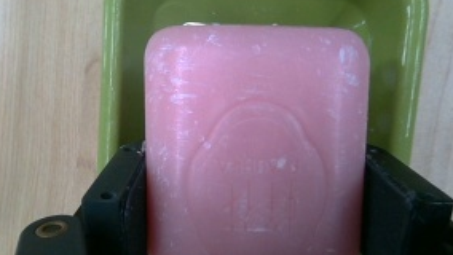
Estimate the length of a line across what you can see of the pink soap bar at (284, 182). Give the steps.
True size ≈ 4.8 cm
Edges: (149, 182), (362, 182)
Size in pixels = 362 - 149 = 213 px
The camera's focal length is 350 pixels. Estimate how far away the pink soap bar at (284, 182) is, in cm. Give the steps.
Depth = focal length × true size / size in pixels = 350 × 4.8 / 213 = 7.9 cm
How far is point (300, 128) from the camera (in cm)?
7.4
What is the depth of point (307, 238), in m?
0.077
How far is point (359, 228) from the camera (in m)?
0.081
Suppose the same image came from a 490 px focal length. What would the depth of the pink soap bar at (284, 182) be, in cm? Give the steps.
Depth = focal length × true size / size in pixels = 490 × 4.8 / 213 = 11.0 cm
